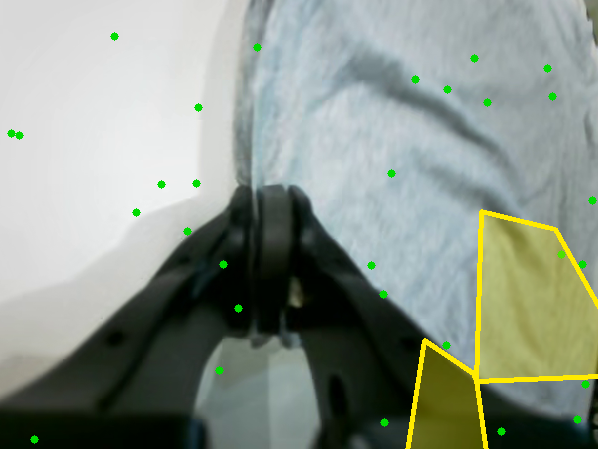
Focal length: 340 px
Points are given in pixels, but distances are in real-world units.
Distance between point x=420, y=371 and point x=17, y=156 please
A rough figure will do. 11 cm
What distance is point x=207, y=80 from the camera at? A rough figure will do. 11 cm
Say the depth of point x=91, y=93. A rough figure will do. 9 cm
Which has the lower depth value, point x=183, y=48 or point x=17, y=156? Point x=17, y=156
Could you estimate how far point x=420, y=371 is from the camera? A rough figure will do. 6 cm
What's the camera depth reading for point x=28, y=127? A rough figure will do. 8 cm
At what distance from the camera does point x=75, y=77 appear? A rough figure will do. 9 cm
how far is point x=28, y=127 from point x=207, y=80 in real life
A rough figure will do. 5 cm
